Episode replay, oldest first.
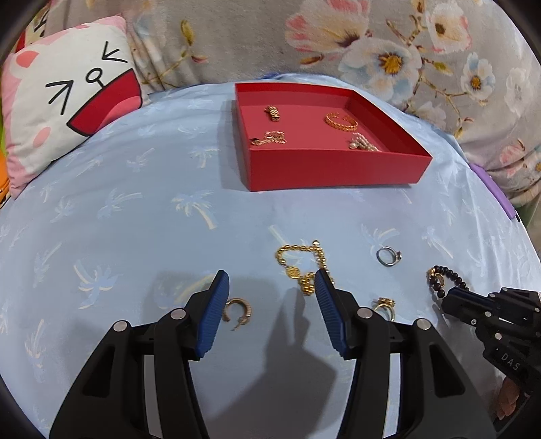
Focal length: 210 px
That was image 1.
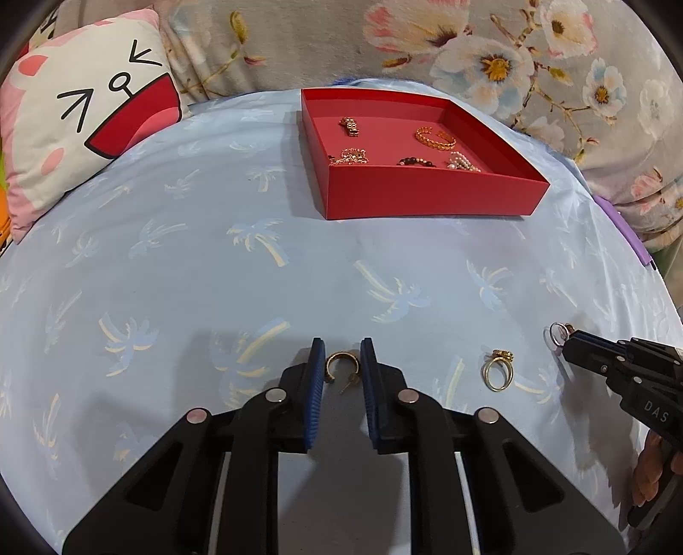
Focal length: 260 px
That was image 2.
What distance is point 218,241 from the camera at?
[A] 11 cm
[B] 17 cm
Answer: [B]
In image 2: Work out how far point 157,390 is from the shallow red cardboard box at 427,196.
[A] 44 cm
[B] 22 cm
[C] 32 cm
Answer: [B]
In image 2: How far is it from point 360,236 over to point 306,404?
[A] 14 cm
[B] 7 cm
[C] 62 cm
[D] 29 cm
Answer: [A]
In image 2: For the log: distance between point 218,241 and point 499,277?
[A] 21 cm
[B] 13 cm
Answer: [A]
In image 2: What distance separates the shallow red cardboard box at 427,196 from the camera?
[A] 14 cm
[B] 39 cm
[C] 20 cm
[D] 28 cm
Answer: [C]
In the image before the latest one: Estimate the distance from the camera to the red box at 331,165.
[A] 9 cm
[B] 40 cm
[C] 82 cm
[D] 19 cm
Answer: [D]
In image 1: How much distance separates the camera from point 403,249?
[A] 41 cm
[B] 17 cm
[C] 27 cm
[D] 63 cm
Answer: [B]
